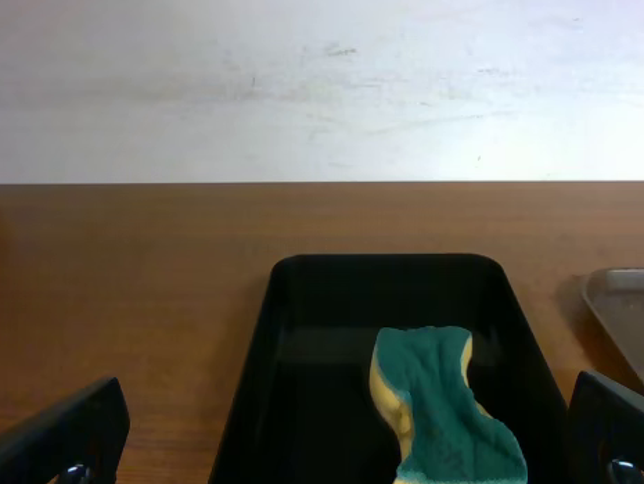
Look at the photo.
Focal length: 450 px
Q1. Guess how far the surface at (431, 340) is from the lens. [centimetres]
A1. Approximately 29.7 centimetres.

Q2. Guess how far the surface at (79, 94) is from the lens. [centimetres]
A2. Approximately 61.6 centimetres.

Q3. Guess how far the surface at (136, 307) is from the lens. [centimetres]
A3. Approximately 41.4 centimetres.

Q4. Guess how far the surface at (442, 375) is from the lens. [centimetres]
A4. Approximately 27.3 centimetres.

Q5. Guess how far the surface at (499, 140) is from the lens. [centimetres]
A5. Approximately 58.4 centimetres.

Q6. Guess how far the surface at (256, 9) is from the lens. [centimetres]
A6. Approximately 54.0 centimetres.

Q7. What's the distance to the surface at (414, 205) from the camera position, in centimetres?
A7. 56.0 centimetres from the camera.

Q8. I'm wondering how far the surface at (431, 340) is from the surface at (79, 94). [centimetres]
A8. Just about 57.1 centimetres.

